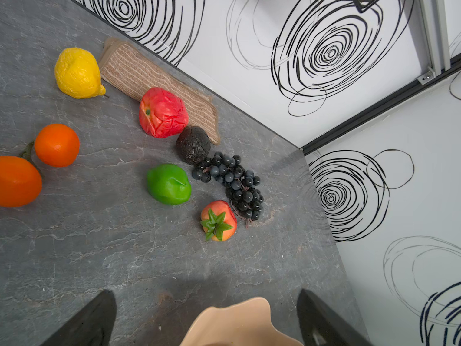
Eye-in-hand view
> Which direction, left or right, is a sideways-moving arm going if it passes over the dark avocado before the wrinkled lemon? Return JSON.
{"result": "left"}
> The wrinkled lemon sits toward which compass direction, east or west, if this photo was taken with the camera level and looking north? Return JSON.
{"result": "west"}
